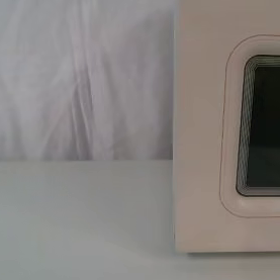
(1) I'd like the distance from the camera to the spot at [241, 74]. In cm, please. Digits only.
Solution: 30.8
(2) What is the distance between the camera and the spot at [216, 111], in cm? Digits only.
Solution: 32.0
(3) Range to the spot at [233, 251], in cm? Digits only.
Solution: 37.0
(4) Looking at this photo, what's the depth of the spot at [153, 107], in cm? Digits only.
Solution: 68.2
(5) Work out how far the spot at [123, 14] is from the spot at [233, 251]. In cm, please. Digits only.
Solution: 41.6
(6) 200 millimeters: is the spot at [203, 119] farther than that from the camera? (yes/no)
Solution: Yes
